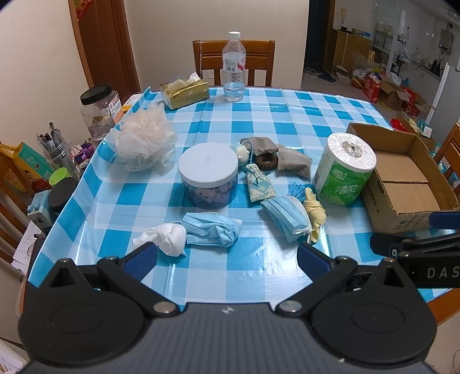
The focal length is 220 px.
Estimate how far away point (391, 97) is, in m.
2.152
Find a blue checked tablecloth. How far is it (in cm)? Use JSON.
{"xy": [247, 276], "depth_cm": 28.7}
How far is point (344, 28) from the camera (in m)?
2.465
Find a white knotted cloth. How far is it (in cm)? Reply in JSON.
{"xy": [170, 237], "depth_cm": 28.3}
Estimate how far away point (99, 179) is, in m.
0.399
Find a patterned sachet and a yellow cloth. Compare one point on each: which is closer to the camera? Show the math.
Patterned sachet: pixel (259, 184), depth ≈ 37.3 cm
Yellow cloth: pixel (315, 211), depth ≈ 32.8 cm
Depths: 32.8 < 37.3
Closer to the camera: yellow cloth
